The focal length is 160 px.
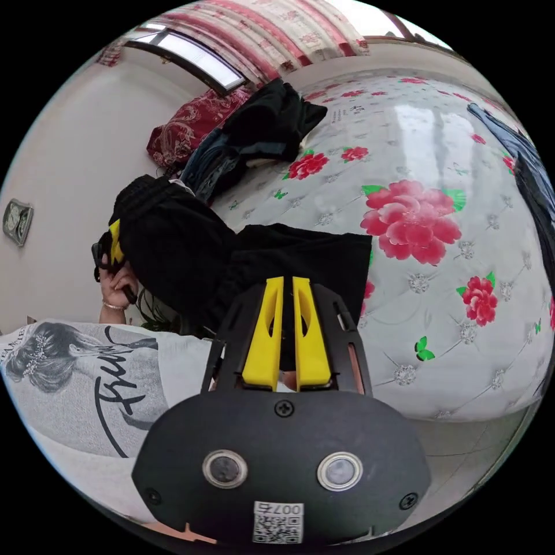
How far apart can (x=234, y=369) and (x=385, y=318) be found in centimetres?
24.9

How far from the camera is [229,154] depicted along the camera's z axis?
0.544 metres

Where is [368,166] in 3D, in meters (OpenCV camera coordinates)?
(0.232, -0.301, 0.314)

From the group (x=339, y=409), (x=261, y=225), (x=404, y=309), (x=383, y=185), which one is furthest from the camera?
(x=261, y=225)

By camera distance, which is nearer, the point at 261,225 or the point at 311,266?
the point at 311,266

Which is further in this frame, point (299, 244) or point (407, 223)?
point (299, 244)

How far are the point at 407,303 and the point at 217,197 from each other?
0.928 m

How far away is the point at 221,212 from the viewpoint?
2.229 feet

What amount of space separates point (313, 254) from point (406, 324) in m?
0.212

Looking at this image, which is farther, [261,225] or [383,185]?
[261,225]

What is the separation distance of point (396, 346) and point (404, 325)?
3.5 centimetres

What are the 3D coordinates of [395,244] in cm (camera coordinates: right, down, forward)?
(21.0, -7.0, 24.1)

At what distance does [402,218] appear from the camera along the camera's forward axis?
0.790 ft

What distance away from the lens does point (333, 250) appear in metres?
0.291

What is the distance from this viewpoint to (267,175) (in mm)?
558

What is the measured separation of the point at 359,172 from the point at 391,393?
473mm

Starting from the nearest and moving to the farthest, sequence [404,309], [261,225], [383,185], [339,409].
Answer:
[339,409] < [404,309] < [383,185] < [261,225]

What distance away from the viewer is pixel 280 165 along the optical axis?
536 millimetres

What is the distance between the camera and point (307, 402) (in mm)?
46

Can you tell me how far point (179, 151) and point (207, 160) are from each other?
0.591m

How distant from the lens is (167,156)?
849 millimetres

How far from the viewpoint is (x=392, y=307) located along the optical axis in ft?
0.721

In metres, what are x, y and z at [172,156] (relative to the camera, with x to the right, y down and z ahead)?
(-0.791, -0.946, 0.831)
